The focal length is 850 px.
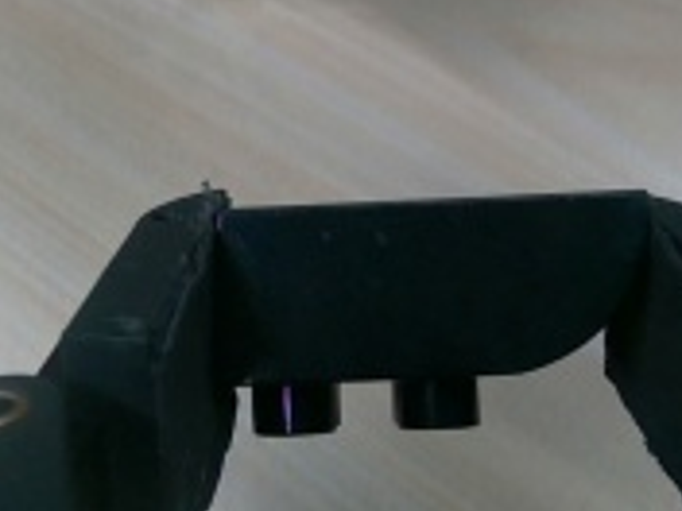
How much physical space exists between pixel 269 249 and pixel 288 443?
0.090 m

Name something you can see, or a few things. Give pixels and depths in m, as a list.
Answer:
- small black brick (432, 292): 0.088 m

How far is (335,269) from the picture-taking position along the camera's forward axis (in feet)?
0.286

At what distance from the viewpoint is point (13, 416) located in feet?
0.222

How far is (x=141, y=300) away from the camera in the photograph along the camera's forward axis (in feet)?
0.250

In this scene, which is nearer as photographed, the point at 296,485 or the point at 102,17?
the point at 296,485

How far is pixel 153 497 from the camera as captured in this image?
7.3 cm

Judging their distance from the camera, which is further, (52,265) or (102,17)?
(102,17)

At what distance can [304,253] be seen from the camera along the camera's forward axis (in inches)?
3.43

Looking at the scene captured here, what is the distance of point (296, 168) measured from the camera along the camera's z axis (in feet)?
0.621

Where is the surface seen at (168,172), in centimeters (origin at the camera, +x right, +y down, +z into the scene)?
(-3.9, -1.9, 19.2)

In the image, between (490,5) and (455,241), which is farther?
(490,5)

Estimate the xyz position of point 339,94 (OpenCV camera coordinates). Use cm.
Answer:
(0.0, -3.8, 19.4)

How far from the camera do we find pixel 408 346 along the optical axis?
0.290ft

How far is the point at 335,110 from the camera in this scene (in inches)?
7.61

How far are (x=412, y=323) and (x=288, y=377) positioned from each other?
0.014 metres

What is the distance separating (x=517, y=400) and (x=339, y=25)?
97 mm
